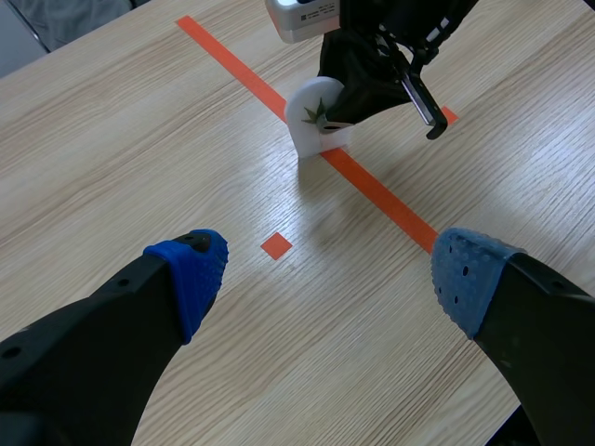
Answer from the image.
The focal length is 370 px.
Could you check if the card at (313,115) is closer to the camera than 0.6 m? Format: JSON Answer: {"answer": true}
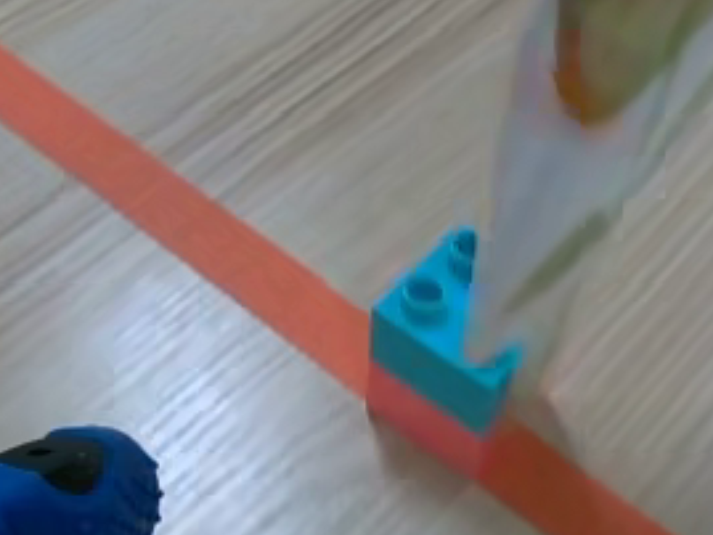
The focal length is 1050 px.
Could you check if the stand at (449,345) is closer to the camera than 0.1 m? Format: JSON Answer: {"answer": false}
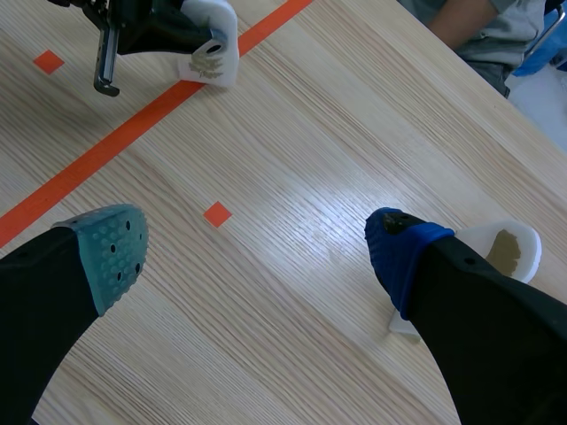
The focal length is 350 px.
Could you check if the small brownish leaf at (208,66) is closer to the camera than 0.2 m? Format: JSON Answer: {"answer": false}
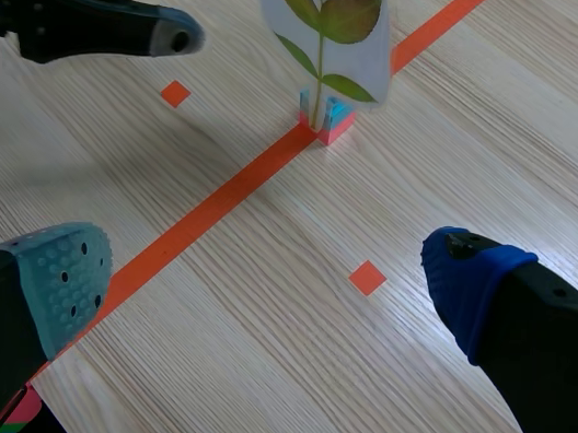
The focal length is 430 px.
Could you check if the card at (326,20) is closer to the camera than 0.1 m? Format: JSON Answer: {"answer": false}
